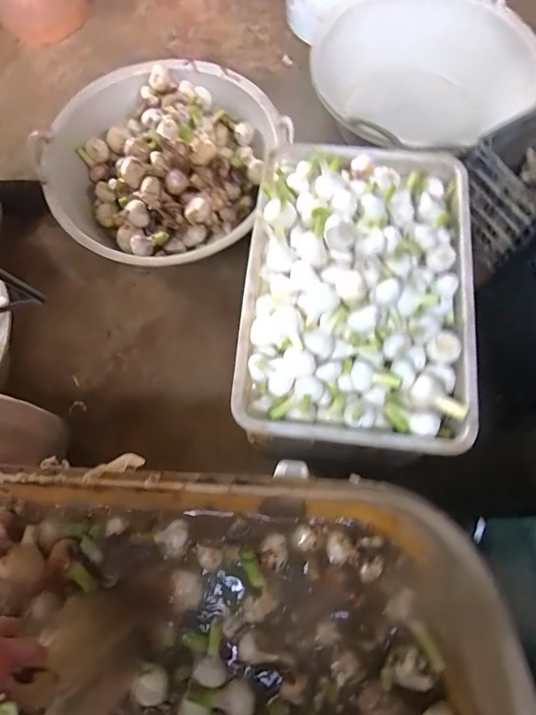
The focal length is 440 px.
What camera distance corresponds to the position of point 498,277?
81.4cm

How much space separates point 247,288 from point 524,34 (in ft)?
3.05

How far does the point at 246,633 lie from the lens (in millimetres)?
612

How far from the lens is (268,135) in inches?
39.98

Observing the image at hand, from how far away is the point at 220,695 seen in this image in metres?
0.59

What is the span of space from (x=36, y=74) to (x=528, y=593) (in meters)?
1.76

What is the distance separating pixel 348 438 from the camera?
0.64 m

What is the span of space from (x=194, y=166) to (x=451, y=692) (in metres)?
1.04

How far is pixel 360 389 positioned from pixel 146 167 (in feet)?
2.29

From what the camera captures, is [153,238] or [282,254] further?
[153,238]

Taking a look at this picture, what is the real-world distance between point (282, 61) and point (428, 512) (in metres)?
1.30

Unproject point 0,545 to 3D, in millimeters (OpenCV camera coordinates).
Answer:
(-384, 270, 641)

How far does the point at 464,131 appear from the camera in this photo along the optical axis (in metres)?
1.29

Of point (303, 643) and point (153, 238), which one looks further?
point (153, 238)

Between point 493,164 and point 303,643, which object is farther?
point 493,164

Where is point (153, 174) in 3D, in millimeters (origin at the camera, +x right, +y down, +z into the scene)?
(-256, -409, 990)

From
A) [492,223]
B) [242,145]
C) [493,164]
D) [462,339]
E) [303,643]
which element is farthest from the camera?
[242,145]

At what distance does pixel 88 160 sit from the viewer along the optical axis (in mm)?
1068

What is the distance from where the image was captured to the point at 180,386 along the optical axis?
0.96 metres

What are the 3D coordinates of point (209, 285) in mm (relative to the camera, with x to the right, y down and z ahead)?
(-128, -159, 977)

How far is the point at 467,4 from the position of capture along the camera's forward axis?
1031 millimetres

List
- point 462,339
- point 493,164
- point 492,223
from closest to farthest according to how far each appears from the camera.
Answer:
point 462,339 < point 493,164 < point 492,223

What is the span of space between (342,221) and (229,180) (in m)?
0.49
